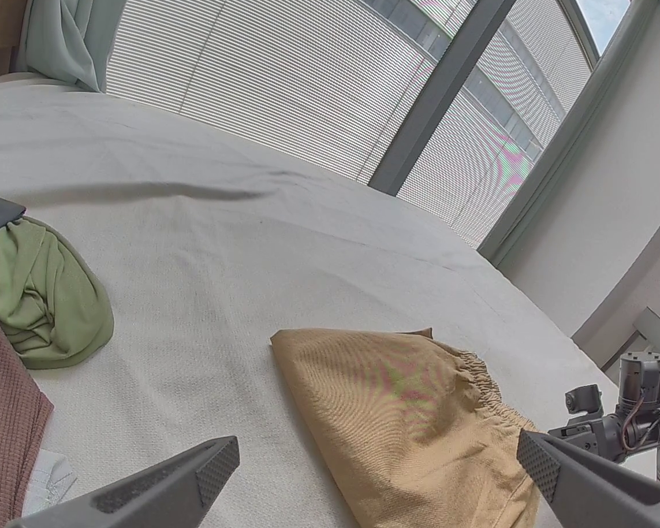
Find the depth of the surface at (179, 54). Roughly 86.2 cm.
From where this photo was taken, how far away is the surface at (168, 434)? Roughly 17.3 cm.
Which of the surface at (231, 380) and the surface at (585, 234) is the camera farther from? The surface at (585, 234).
